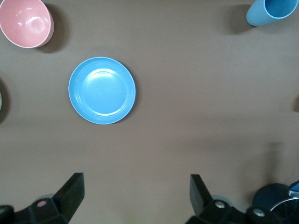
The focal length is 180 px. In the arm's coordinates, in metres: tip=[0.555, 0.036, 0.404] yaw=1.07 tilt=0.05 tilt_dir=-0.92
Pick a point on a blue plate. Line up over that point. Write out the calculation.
Blue plate: pixel (102, 90)
Spot straight below the gripper: (148, 111)
Error right in the image ≈ -0.140 m
Error up in the image ≈ 0.067 m
Image right, in the arm's axes = (cos(yaw), sin(yaw)) = (cos(1.07), sin(1.07)) = (0.480, 0.877)
Image up, in the arm's axes = (-sin(yaw), cos(yaw)) = (-0.877, 0.480)
Move = error right · image right + error up · image up = -0.140 · (0.480, 0.877) + 0.067 · (-0.877, 0.480) = (-0.126, -0.091) m
New position = tip + move = (0.555, 0.036) + (-0.126, -0.091) = (0.429, -0.055) m
Length of the move = √((-0.126)² + (-0.091)²) = 0.155 m
Lined up already (within 0.02 m)? 0.155 ≥ 0.02, so no
